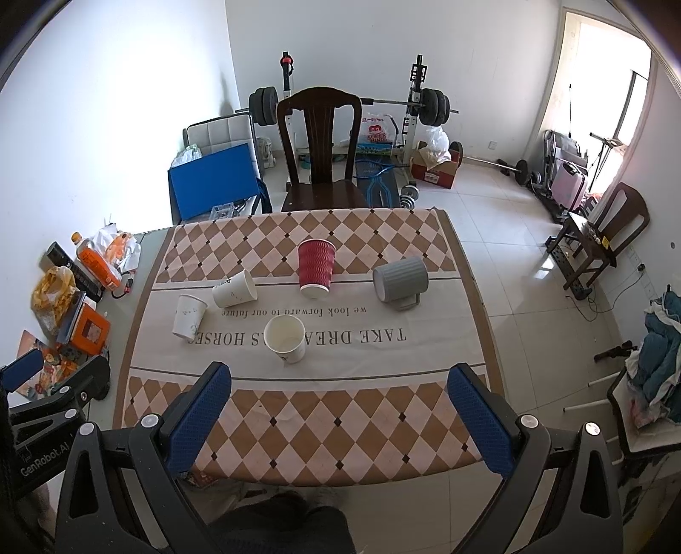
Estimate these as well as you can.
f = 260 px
Relative to the red ribbed cup at (315, 255), how far left/right, up/down and forward/back is the printed white cup at (237, 289), using the camera's directions?
0.169 m left, 0.075 m down and 0.028 m back
Does the red ribbed cup at (315, 255) have a width above 0.03 m?
yes
